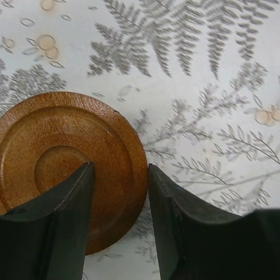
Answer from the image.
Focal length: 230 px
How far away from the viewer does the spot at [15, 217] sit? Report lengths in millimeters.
Around 62 millimeters.
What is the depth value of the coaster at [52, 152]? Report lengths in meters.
About 0.140 meters from the camera.
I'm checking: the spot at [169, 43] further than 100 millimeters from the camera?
Yep.
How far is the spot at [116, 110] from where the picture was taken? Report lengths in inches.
That's 5.6 inches.
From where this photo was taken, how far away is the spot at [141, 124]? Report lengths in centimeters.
15.3 centimeters from the camera.
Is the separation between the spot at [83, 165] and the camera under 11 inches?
Yep.
